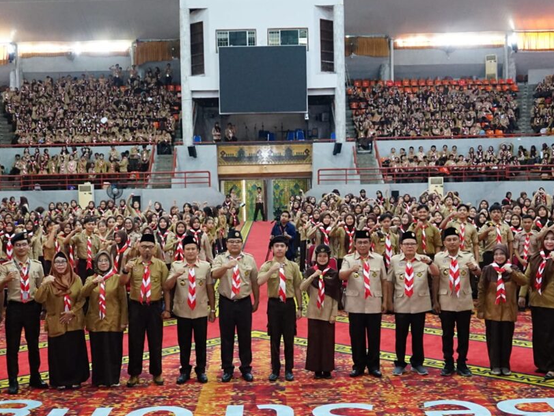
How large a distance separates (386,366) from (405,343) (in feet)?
1.55

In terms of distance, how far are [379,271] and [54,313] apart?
3735 millimetres

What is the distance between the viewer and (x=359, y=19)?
35.0 metres

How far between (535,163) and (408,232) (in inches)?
733

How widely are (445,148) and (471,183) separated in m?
3.00

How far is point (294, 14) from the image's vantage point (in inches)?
1170

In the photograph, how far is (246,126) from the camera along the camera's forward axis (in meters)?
33.9

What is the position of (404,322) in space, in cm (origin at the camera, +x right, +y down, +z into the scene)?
(149, 134, 805)

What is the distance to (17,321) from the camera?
302 inches

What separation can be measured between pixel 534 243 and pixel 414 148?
16968 mm

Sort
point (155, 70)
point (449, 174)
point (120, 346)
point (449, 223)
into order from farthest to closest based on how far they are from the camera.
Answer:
point (155, 70) → point (449, 174) → point (449, 223) → point (120, 346)

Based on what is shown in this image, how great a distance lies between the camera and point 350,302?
26.2ft

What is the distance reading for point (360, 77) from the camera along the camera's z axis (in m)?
38.4

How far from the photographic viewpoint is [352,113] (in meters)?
33.4

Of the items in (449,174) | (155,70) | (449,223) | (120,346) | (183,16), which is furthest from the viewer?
(155,70)

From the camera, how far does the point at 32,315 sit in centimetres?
769

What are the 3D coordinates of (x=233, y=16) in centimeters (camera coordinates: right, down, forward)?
(-190, -832, 2969)

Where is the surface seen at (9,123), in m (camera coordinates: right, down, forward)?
(-12.86, -4.05, 32.63)

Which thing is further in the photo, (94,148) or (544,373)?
(94,148)

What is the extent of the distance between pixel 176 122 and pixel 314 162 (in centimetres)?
808

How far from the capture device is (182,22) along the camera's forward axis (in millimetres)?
29855

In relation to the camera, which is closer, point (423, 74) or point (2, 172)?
point (2, 172)

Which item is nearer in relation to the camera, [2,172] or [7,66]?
[2,172]
